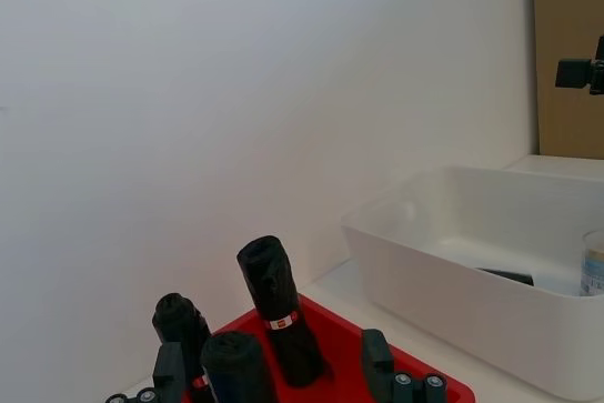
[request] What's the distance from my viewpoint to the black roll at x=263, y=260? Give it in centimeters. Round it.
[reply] 39
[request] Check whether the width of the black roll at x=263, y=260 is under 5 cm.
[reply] yes
